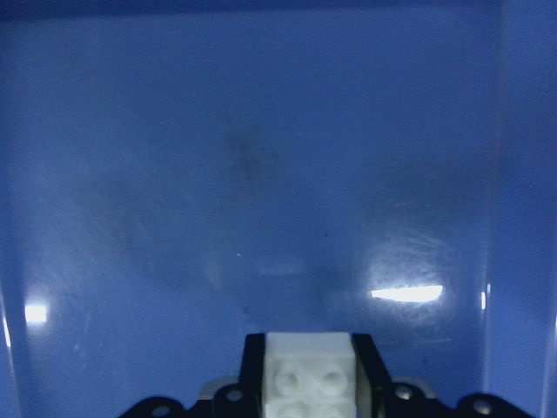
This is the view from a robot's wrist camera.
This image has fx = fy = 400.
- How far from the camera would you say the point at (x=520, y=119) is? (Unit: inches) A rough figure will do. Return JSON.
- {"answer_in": 6}
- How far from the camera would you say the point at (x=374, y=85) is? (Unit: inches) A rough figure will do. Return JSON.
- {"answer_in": 7}
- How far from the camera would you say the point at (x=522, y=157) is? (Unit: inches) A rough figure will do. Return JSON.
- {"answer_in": 6}
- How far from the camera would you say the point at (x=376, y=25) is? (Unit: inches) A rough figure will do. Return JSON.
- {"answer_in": 6}
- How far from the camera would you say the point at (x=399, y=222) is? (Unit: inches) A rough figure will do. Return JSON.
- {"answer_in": 7}
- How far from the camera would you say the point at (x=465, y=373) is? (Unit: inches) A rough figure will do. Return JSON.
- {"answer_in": 7}
